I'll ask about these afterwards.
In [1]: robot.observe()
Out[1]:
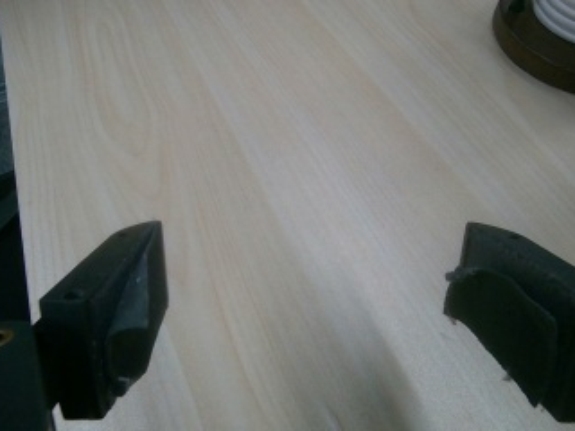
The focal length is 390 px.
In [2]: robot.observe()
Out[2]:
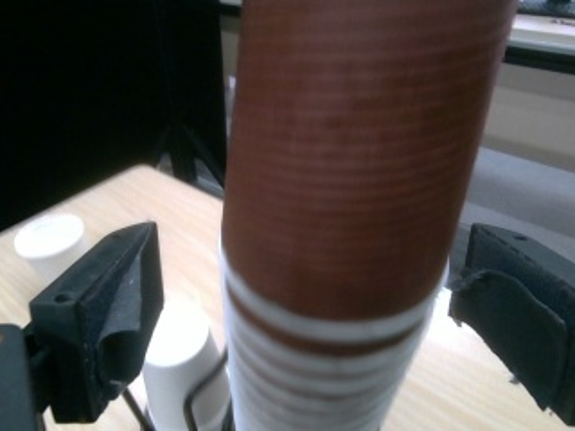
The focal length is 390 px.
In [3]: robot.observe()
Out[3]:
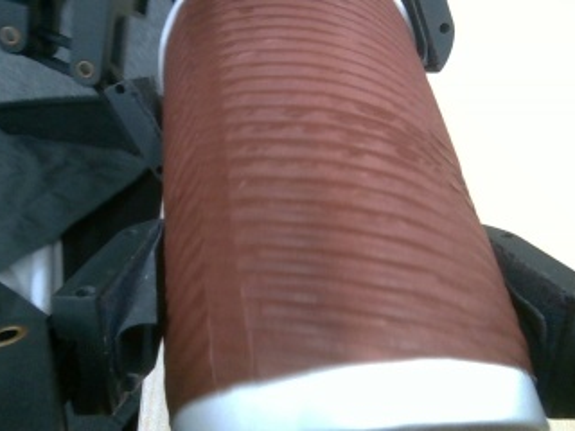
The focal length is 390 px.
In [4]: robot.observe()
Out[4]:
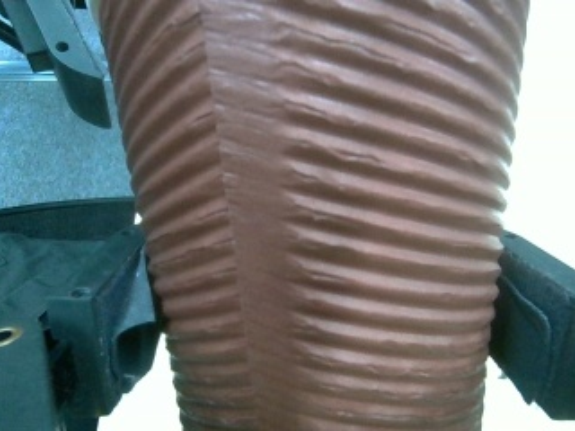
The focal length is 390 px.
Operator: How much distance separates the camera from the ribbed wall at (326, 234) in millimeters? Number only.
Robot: 55
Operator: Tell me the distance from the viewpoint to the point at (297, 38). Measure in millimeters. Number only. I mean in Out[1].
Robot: 233
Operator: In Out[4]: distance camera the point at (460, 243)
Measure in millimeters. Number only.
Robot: 63
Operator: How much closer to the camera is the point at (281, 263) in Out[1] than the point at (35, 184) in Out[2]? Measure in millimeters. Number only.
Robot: 927
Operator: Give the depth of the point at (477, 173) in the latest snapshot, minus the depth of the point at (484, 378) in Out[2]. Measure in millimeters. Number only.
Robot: -362
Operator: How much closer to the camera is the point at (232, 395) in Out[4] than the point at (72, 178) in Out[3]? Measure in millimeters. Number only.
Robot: 225
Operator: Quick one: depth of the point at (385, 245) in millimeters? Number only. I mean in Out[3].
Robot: 60
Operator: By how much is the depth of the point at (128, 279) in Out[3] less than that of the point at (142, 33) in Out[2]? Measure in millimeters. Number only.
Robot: 1203
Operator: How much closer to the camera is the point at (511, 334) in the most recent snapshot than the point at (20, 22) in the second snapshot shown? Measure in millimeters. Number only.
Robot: 857
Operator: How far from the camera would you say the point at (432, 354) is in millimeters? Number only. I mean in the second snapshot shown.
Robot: 445
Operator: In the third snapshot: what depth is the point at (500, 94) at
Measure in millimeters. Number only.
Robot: 224
